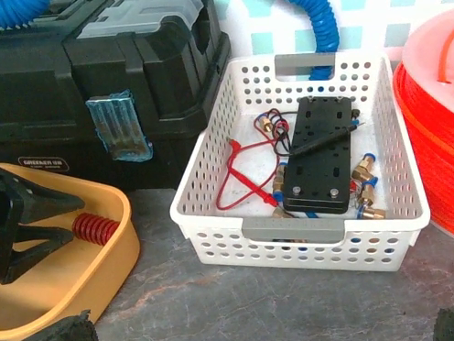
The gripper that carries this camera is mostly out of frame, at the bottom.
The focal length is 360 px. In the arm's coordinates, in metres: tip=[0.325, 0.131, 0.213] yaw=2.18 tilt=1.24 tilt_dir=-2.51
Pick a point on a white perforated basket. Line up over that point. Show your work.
White perforated basket: at (300, 229)
Spot straight below the gripper: below the image
Error right in the image ~ 0.023 m
Error up in the image ~ 0.134 m
Image right, in the arm's axes = (cos(yaw), sin(yaw)) = (cos(2.18), sin(2.18)) = (-0.572, 0.820)
Image up, in the arm's axes = (-sin(yaw), cos(yaw)) = (-0.820, -0.572)
Move = error right * image right + error up * image up = 0.023 * (-0.572, 0.820) + 0.134 * (-0.820, -0.572) = (-0.123, -0.058) m
Goal = tip + move = (0.325, 0.131) + (-0.123, -0.058) = (0.202, 0.073) m
Length of the move = sqrt((-0.123)**2 + (-0.058)**2) = 0.136 m
Lined up before moving (within 0.02 m)? 0.136 >= 0.02, so no
